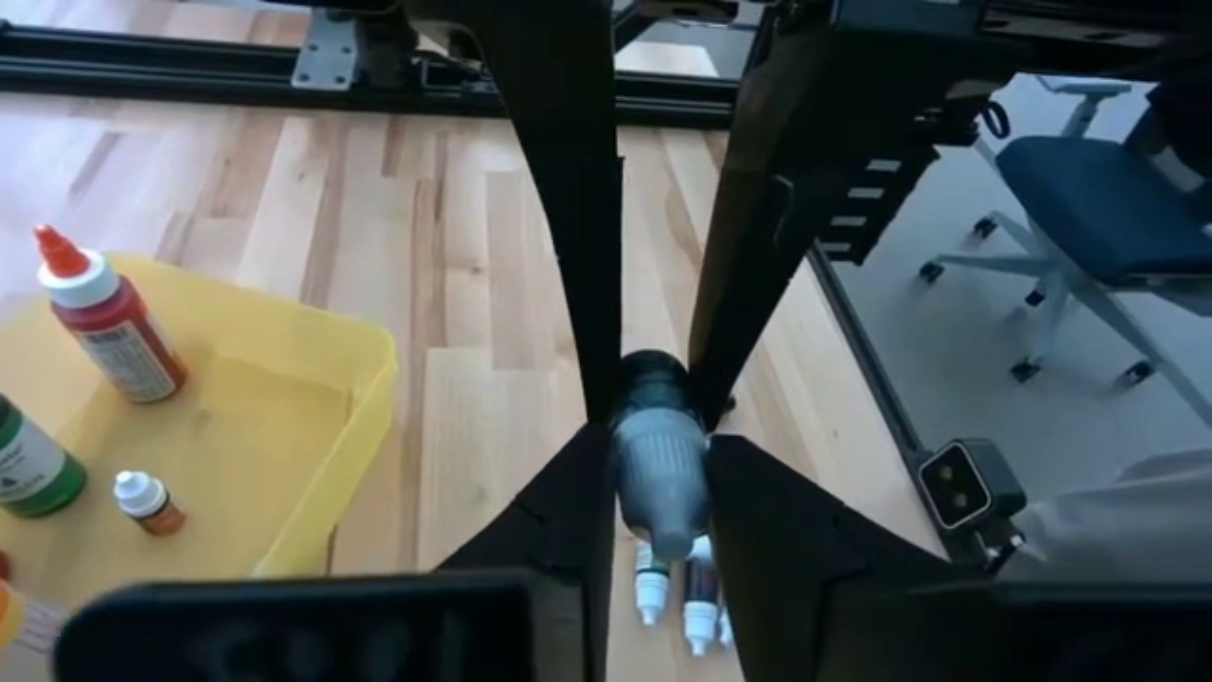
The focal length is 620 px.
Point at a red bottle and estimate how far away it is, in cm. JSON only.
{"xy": [99, 305], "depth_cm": 30.0}
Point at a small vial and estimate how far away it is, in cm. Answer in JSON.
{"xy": [141, 493], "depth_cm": 28.9}
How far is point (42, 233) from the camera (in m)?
0.274
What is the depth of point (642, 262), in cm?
50.1
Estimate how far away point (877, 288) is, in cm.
182.2
